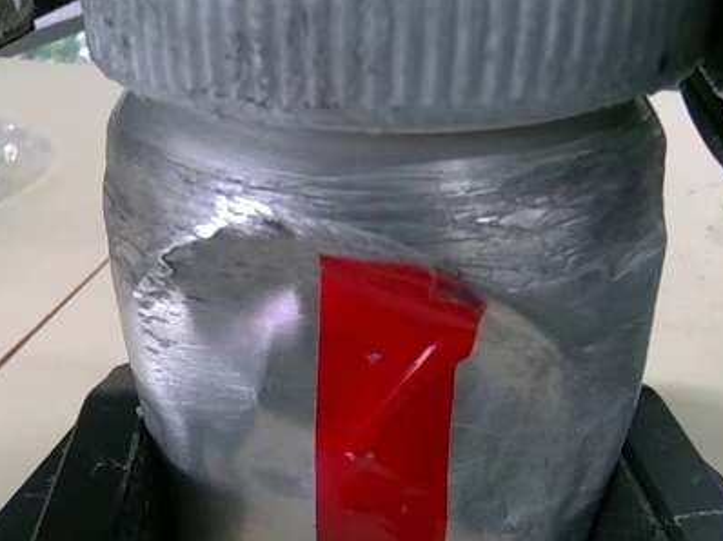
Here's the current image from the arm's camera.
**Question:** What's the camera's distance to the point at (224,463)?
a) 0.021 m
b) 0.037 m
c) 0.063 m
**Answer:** c)

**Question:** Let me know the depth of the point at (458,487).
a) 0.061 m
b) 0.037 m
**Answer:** a)

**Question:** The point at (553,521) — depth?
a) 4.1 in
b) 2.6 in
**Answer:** b)

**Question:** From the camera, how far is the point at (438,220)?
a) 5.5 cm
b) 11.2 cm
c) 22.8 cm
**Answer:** a)

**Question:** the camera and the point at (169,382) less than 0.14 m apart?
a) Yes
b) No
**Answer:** a)

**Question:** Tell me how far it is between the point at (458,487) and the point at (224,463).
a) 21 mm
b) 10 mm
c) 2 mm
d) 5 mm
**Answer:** a)

